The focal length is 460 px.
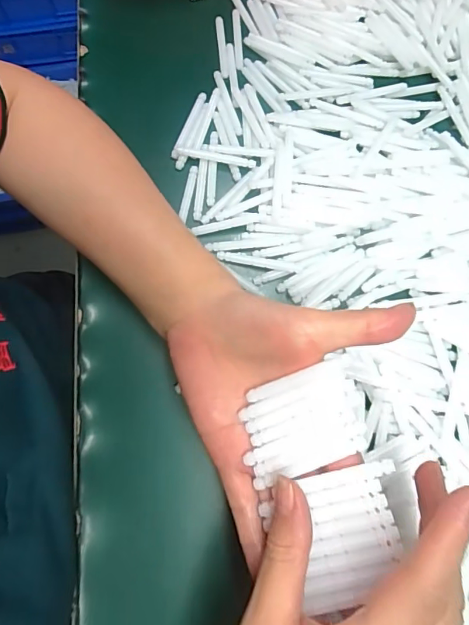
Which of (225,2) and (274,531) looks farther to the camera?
(225,2)

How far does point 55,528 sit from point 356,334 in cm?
18.2

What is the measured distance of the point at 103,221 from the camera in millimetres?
268

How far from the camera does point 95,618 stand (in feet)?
0.990

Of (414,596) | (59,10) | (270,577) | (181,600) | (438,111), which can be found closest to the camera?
(414,596)

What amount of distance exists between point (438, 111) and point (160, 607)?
14.69 inches

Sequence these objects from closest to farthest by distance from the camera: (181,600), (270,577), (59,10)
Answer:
(270,577) < (181,600) < (59,10)

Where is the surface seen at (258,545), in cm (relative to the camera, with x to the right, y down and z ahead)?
(1.1, 10.1, 25.6)

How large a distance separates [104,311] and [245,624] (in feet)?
0.591

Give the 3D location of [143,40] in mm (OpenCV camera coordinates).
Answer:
(-75, -227, 336)

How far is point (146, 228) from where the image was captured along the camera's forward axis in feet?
0.883

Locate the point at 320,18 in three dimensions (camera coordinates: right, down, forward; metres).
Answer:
(0.072, -0.243, 0.329)

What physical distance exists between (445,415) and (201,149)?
0.771 feet

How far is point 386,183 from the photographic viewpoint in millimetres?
322

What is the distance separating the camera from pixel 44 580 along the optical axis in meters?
0.263

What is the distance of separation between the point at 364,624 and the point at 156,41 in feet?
1.226

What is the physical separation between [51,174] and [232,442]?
18.2 cm

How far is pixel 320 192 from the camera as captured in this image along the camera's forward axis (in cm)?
32.0

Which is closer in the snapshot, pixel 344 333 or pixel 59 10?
pixel 344 333

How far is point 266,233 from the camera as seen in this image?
320 millimetres

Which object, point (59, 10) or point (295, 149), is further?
point (59, 10)

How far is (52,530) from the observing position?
271mm

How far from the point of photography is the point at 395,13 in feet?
1.095
